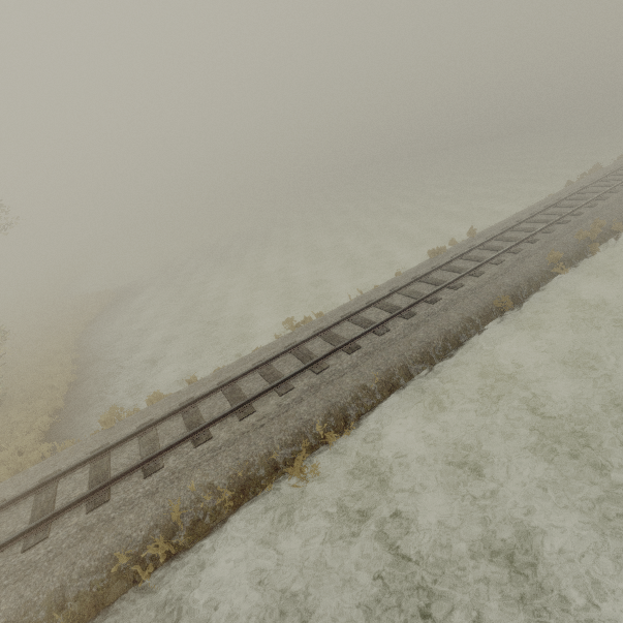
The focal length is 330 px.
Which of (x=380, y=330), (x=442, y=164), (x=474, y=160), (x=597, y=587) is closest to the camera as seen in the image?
(x=597, y=587)

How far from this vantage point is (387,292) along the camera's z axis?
14.5 metres

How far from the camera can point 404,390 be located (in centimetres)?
1052

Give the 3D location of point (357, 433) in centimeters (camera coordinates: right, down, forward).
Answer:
(135, 353, 964)

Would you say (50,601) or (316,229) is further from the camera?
(316,229)

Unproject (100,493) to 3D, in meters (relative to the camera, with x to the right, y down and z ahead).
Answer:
(-5.55, 4.78, 8.85)

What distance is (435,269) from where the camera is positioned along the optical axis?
15.6 m

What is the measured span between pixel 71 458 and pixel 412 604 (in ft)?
34.5

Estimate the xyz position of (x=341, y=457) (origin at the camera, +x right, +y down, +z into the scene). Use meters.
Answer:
(0.84, 4.05, 9.26)

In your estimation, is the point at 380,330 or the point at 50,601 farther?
the point at 380,330

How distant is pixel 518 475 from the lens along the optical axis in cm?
769

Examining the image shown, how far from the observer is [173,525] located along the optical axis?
7939 millimetres

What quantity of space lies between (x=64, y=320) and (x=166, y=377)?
16.6m

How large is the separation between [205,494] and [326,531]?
3133 millimetres

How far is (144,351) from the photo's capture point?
18264mm

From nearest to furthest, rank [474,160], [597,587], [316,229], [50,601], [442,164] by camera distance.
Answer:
[597,587], [50,601], [316,229], [474,160], [442,164]

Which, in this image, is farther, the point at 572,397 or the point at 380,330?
the point at 380,330

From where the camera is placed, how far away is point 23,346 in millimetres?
22665

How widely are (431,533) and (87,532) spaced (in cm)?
802

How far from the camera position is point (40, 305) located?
3314cm

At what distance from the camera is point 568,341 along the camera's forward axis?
11208 millimetres
